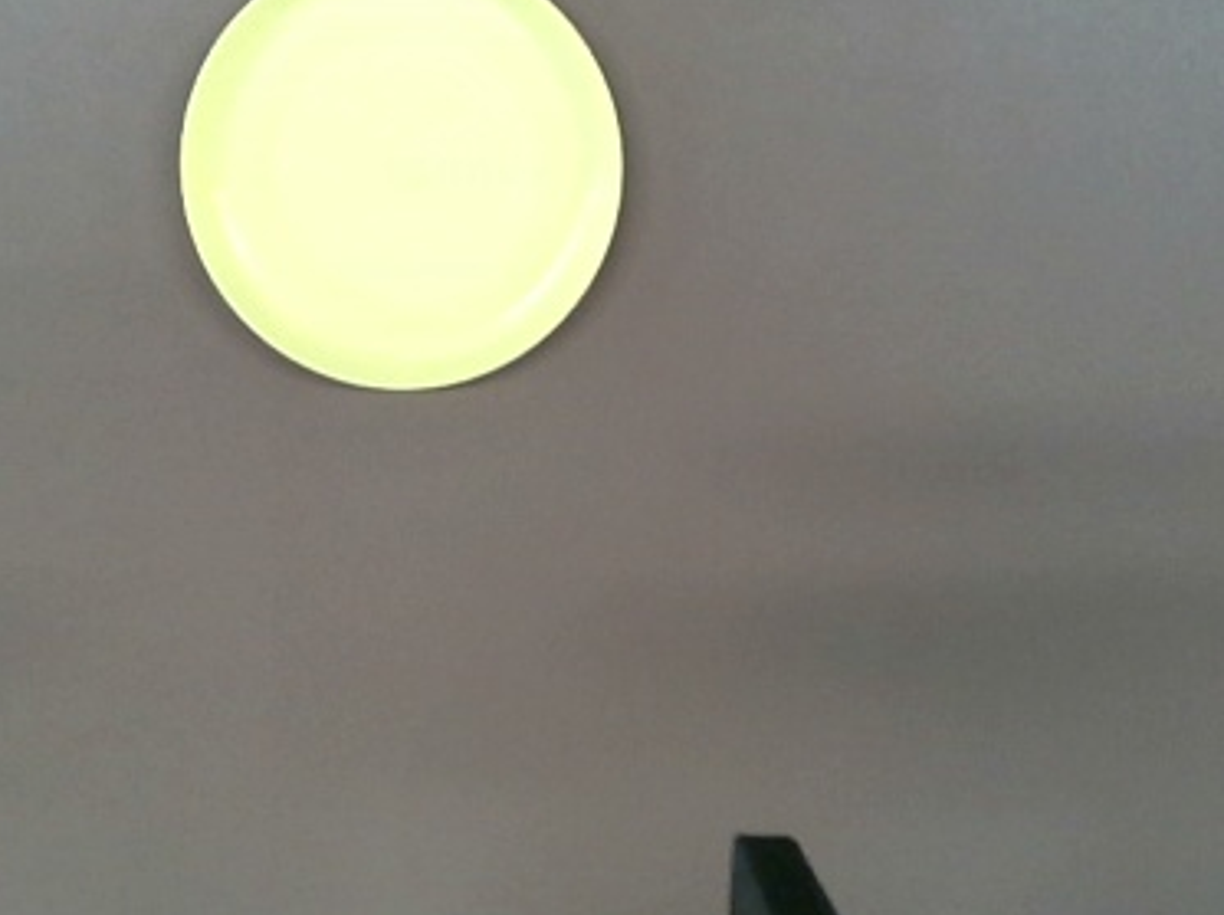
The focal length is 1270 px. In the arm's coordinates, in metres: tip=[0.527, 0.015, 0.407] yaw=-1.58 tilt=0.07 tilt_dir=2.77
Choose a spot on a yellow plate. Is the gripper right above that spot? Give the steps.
Yellow plate: at (398, 122)
Going straight down, the gripper lands at: (444, 375)
Gap right in the picture: about -0.018 m
Gap up in the picture: about 0.108 m
Picture right, in the arm's axes = (cos(yaw), sin(yaw)) = (cos(-1.58), sin(-1.58)) = (-0.009, -1.000)
Picture up, in the arm's axes = (-sin(yaw), cos(yaw)) = (1.000, -0.009)
Move = gap right * picture right + gap up * picture up = -0.018 * (-0.009, -1.000) + 0.108 * (1.000, -0.009) = (0.108, 0.017) m
Goal = tip + move = (0.527, 0.015) + (0.108, 0.017) = (0.635, 0.032) m
Distance to move = sqrt(0.108^2 + 0.017^2) = 0.109 m
Lined up (within 0.02 m)? 0.109 >= 0.02, so no
